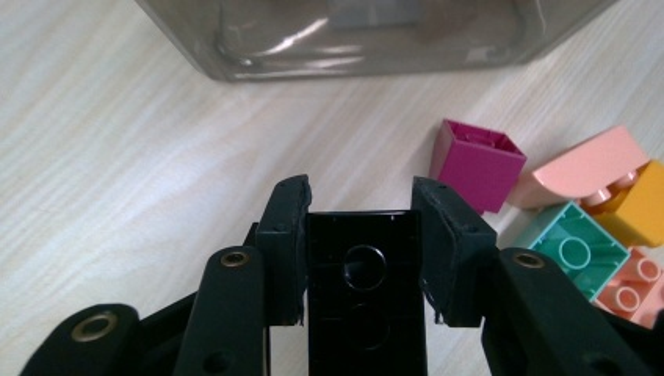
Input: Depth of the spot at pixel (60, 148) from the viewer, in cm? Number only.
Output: 17.3
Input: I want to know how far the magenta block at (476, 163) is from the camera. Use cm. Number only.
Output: 14.4
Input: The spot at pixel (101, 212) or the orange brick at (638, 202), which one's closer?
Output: orange brick at (638, 202)
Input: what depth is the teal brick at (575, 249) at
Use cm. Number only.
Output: 14.5
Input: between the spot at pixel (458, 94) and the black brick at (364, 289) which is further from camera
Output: spot at pixel (458, 94)
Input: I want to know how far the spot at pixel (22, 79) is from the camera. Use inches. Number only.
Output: 7.1
